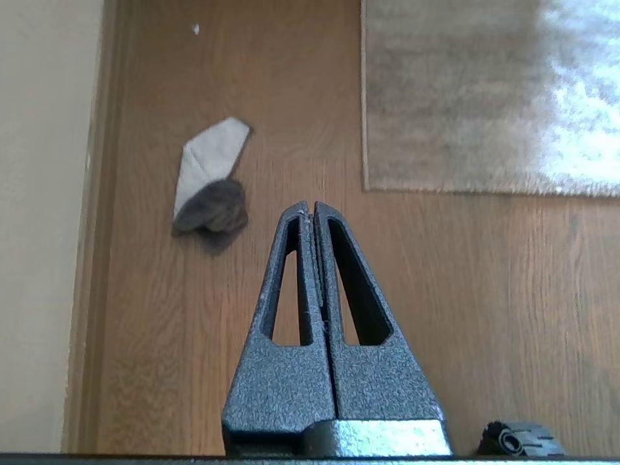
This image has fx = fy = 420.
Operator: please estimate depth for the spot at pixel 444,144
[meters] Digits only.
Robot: 0.707
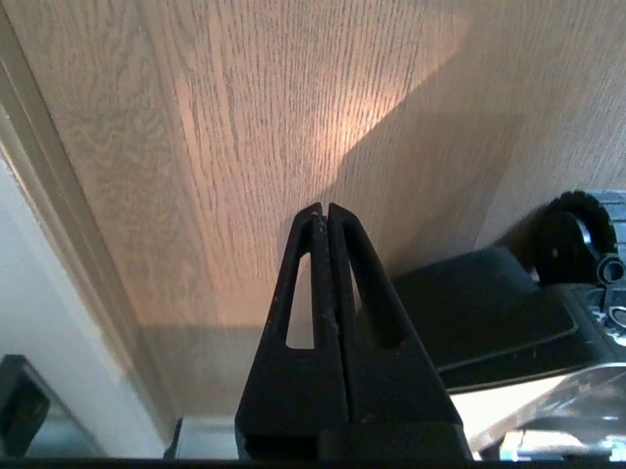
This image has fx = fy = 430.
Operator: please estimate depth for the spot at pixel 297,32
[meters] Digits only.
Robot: 0.390
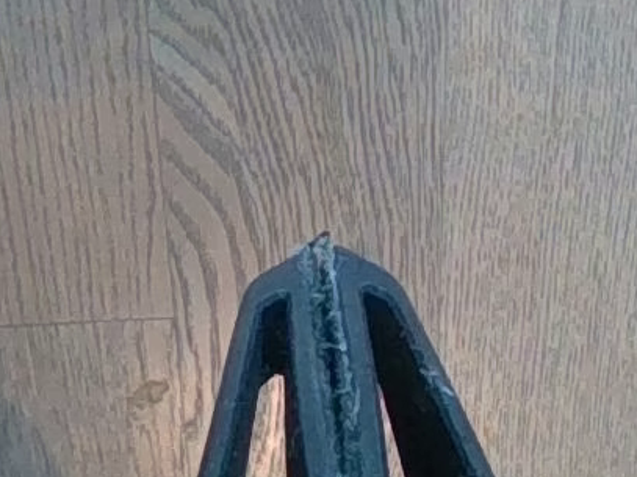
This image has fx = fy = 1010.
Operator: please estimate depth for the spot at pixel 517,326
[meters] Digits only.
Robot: 0.477
